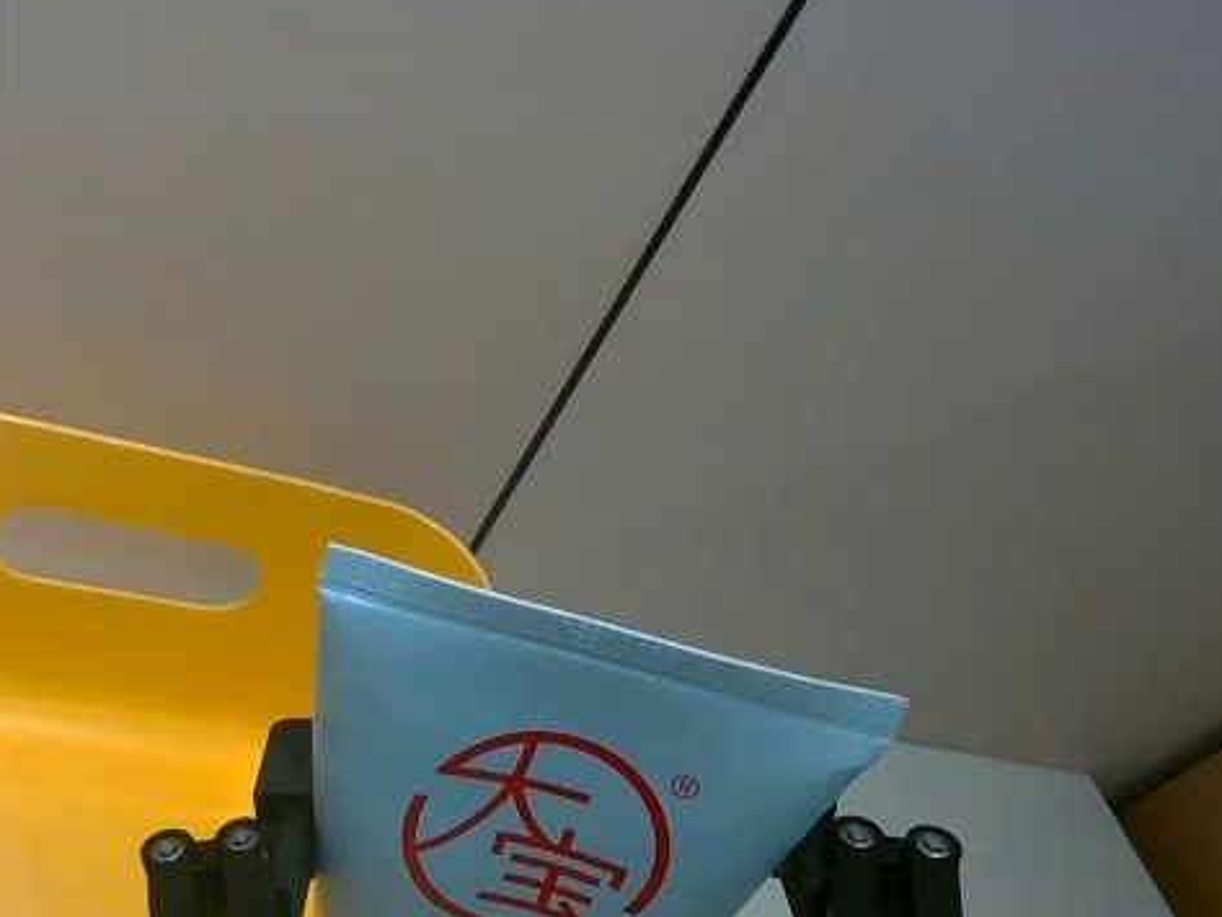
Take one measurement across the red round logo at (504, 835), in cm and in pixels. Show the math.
Actual span ~ 3.8 cm
Endpoints: (401, 835), (667, 835)
Span in the image = 667 - 401 = 266 px
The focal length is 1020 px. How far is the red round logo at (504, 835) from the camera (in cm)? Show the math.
Distance from the camera = focal length * actual span / span in the image = 1020 * 3.8 / 266 = 14.6 cm
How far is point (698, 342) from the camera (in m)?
0.338
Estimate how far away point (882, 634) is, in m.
0.465
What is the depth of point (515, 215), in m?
0.299
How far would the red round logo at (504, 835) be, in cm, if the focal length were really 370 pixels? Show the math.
Distance from the camera = focal length * actual span / span in the image = 370 * 3.8 / 266 = 5.3 cm
